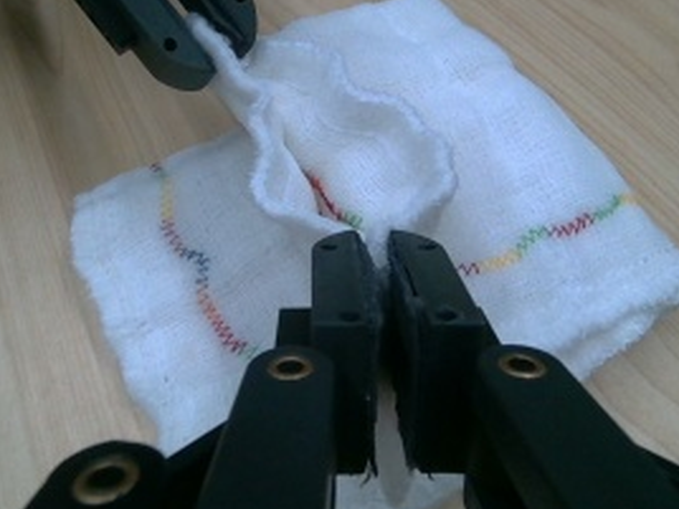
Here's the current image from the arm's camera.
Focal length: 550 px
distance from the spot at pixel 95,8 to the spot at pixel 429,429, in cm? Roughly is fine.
12
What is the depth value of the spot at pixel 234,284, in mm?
156
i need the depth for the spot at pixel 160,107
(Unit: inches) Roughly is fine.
8
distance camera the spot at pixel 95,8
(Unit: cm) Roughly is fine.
13
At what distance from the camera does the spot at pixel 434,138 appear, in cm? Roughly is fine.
11
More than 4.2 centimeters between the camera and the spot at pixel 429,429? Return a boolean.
True
